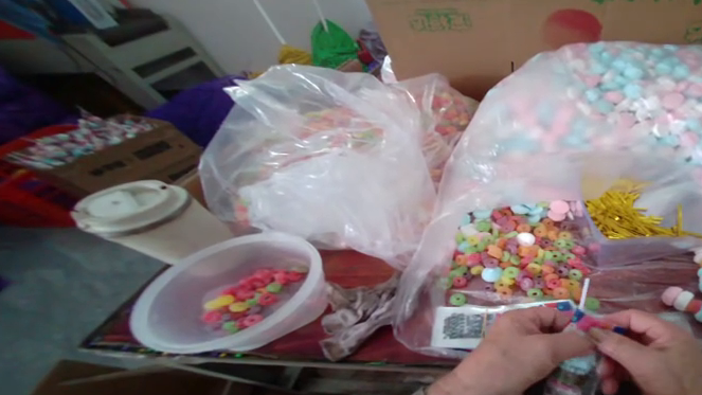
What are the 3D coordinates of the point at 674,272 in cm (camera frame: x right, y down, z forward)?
(35.1, 11.3, 27.7)

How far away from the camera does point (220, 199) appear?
0.552m

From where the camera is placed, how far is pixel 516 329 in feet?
0.728

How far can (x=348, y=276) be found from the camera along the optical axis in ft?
1.489

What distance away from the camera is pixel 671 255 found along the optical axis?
285 mm

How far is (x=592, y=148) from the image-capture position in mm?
386

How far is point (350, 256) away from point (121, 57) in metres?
2.374

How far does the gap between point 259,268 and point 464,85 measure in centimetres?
55.1

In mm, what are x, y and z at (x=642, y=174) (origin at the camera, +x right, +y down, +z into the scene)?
(359, -48, 343)

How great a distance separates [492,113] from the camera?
16.35 inches

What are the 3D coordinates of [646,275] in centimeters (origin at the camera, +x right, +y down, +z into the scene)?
(31.5, 11.8, 28.7)

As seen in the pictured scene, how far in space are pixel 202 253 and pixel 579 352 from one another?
0.410 m

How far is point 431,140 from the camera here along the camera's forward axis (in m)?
0.486

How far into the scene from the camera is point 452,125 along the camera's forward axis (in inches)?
22.24

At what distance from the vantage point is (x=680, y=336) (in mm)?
165
